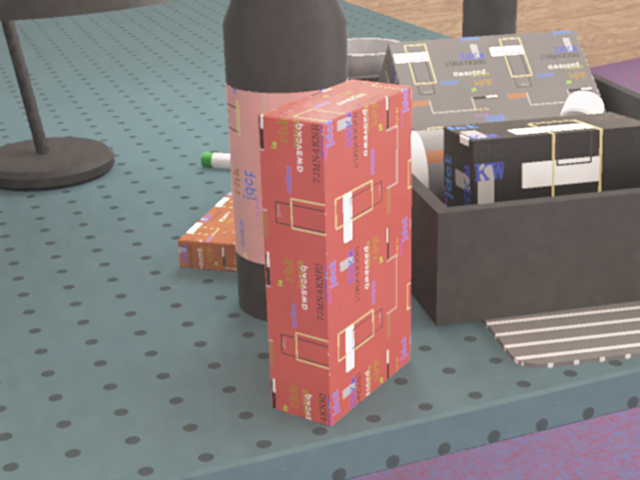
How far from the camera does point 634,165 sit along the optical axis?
2.379 feet

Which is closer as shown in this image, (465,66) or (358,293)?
(358,293)

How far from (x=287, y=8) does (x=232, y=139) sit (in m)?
0.09

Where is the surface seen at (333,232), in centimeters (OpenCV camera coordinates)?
(0.7, -0.4, 51.7)

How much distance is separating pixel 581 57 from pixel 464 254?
14.04 inches

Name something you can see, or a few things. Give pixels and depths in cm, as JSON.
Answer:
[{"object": "box", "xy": [337, 245], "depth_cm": 52.2}]

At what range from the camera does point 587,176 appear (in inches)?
28.32

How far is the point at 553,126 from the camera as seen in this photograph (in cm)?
73.2

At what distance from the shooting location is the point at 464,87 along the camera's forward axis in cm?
88.7

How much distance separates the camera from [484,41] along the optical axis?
91.5 centimetres

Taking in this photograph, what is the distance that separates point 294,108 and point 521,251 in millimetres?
202

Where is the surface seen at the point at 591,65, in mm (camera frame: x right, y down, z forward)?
(1432, -920, 5509)

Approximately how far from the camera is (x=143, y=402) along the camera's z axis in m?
0.58

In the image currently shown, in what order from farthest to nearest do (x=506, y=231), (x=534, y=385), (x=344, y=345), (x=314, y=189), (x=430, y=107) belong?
1. (x=430, y=107)
2. (x=506, y=231)
3. (x=534, y=385)
4. (x=344, y=345)
5. (x=314, y=189)

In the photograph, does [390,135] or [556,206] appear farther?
[556,206]

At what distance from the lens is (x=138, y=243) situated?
31.79 inches

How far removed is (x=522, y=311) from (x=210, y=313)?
0.20 meters

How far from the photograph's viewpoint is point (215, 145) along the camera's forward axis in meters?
1.06
